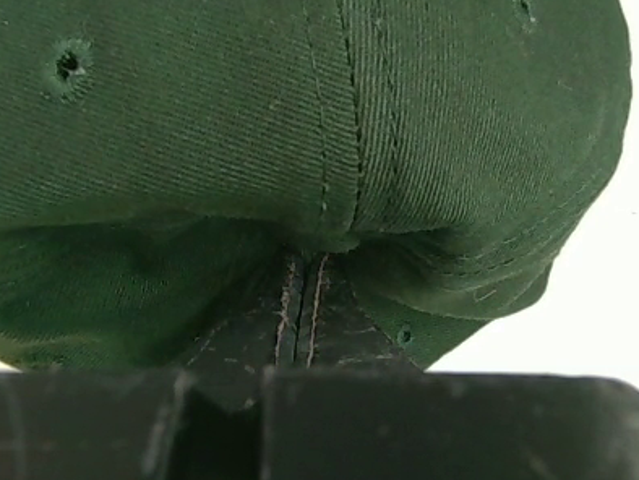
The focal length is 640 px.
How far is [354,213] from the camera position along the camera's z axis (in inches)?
3.62

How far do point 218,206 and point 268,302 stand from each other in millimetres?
27

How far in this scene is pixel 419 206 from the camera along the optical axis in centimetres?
9.4

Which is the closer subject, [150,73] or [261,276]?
[150,73]

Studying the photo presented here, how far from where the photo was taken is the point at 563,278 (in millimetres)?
465

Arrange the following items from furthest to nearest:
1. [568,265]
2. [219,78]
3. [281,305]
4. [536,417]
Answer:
[568,265], [281,305], [219,78], [536,417]

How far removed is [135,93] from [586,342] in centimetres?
45.9

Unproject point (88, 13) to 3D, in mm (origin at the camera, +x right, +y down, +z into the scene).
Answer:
(-32, -31, 85)

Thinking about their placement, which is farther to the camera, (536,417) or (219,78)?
(219,78)

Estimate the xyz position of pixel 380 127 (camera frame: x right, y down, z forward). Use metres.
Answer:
(0.008, -0.015, 0.086)

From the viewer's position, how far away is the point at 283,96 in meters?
0.084

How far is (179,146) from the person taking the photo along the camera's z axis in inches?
3.30

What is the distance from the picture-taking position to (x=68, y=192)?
8.6 cm

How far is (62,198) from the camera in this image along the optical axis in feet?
0.283

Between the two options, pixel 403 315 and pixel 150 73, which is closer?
pixel 150 73

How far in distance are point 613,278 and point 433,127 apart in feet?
1.468

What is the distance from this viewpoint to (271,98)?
8.4 cm

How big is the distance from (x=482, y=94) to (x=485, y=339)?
1.193 feet

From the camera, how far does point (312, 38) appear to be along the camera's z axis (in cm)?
8.4

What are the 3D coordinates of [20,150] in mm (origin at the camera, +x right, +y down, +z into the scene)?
(-41, -12, 86)

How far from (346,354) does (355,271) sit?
0.044m

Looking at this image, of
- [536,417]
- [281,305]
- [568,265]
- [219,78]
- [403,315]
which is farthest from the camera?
[568,265]

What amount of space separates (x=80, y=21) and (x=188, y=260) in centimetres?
4.6
